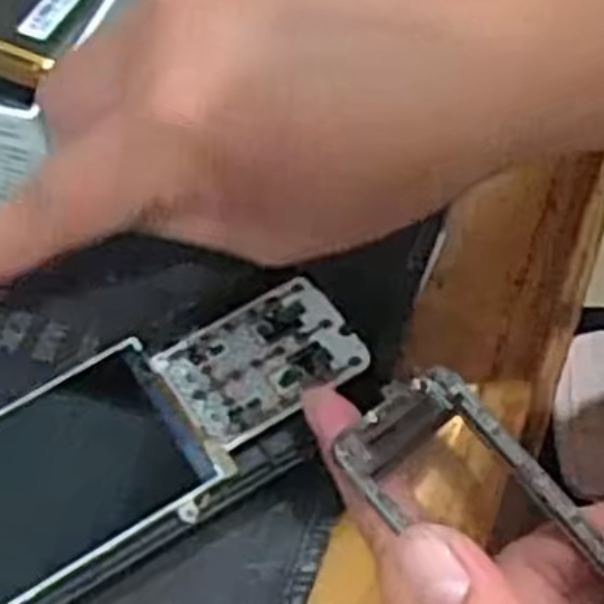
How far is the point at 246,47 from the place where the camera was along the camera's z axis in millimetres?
238

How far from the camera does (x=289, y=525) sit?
0.940ft

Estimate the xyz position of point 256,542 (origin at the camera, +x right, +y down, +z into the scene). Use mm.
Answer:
(-12, 62, 284)

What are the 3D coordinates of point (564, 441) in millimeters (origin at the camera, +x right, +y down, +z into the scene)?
(122, 65, 511)

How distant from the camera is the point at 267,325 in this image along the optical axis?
0.30 metres

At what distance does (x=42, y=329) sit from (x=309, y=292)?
79 mm

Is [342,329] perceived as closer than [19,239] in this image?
No

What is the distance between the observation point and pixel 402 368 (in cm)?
31.4

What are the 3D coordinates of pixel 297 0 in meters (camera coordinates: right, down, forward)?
(-0.001, -0.068, 0.249)

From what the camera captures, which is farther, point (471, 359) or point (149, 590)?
point (471, 359)

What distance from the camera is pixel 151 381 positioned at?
294 mm

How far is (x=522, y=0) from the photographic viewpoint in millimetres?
260

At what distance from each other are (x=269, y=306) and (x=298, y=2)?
0.295 feet

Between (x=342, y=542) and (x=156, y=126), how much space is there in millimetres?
121

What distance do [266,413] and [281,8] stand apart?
10.4 centimetres

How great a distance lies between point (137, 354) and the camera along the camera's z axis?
298 millimetres

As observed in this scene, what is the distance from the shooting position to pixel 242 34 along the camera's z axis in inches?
9.44

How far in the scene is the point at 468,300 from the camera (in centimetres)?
32.3

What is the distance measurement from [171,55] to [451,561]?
0.12m
